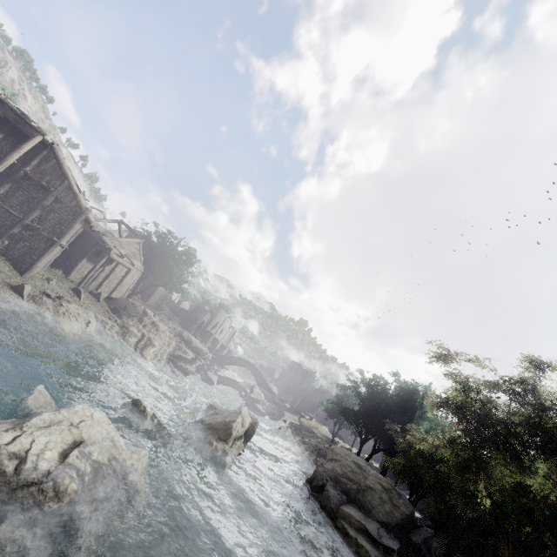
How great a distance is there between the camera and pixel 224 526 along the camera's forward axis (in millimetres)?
12516

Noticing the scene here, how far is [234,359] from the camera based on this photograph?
60.6 metres

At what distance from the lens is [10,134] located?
20.7m

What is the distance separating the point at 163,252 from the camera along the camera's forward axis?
4528 cm

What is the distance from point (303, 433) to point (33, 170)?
4141cm

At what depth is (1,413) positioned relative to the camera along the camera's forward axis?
10211 mm

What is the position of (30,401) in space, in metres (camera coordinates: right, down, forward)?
(-9.34, 4.63, 10.47)

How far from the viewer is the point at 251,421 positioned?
2048 cm

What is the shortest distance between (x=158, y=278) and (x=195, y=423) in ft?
103

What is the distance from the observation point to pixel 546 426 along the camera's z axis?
10.2 m

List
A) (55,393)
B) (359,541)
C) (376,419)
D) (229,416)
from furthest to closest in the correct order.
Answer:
(376,419) > (229,416) > (359,541) > (55,393)

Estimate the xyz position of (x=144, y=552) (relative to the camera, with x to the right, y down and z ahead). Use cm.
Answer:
(-415, 850, 865)

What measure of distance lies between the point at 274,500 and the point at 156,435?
28.6ft

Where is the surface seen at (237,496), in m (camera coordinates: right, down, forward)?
(-2.33, 12.29, 15.70)

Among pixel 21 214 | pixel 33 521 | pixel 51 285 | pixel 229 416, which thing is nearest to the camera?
pixel 33 521

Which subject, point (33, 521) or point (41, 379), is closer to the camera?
point (33, 521)

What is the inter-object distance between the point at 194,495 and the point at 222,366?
159 ft

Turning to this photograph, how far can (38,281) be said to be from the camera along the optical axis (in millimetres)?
22328

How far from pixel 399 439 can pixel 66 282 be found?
33.9 meters

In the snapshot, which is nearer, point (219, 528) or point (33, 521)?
point (33, 521)

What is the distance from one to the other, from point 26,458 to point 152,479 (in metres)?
6.90

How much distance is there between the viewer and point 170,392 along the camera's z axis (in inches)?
1009

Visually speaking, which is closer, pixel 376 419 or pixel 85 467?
pixel 85 467
